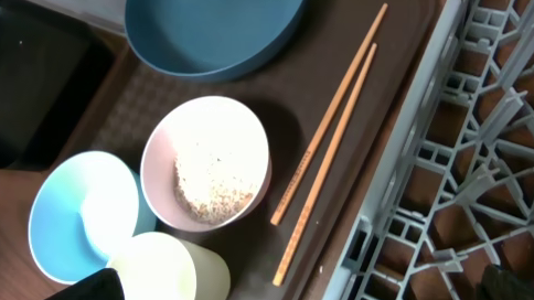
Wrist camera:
(1) Looking at the image, how far left or right of the fingertips is the white cup at (170, 290)?
Solution: 3.3 inches to the left
(2) Where in the image do you see a light blue bowl, and how far from the camera (in inches)?
Solution: (76, 213), 14.5 inches
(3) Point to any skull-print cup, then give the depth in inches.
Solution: No skull-print cup in view
